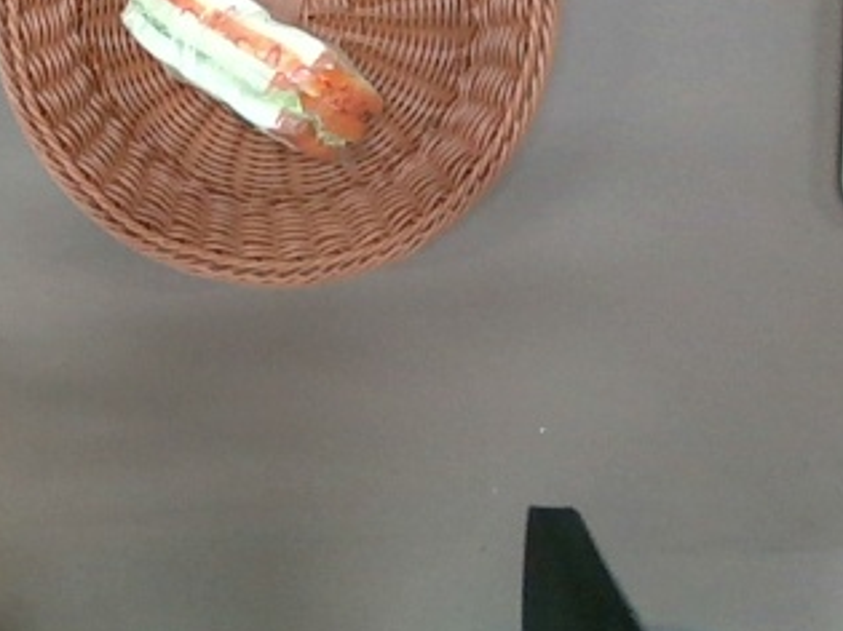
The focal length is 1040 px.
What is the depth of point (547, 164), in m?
0.599
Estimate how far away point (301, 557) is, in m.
0.666
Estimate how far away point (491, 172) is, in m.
0.545
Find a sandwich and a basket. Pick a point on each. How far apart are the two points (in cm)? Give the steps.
Sandwich: at (244, 49), depth ~ 48.2 cm
Basket: at (111, 151), depth ~ 58.1 cm
Offset across the image ~ 9.1 cm
Depth offset = 58.1 - 48.2 = 9.9 cm
Distance = sqrt(offset across the image**2 + depth offset**2) = sqrt(9.1**2 + 9.9**2) = 13.4 cm
